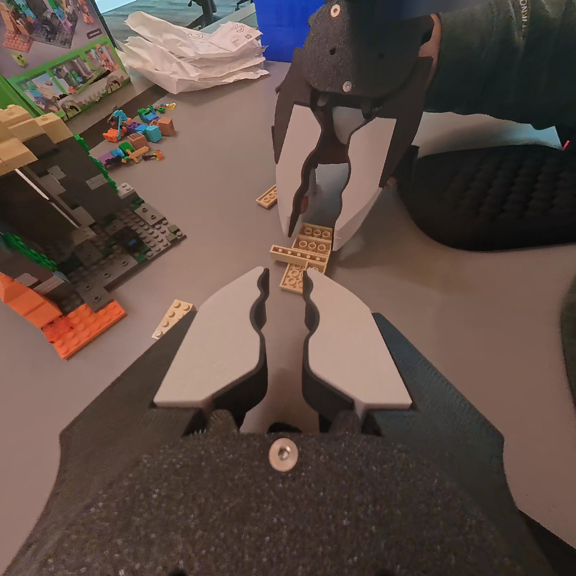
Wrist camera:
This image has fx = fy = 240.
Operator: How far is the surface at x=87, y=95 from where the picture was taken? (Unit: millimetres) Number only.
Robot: 384
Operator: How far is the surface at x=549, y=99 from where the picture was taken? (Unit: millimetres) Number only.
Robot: 224
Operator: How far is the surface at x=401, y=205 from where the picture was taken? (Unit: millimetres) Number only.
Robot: 246
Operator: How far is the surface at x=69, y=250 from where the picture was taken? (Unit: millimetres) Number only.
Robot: 217
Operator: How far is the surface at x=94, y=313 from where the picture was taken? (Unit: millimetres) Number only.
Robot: 188
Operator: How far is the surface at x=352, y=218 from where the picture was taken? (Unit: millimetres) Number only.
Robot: 177
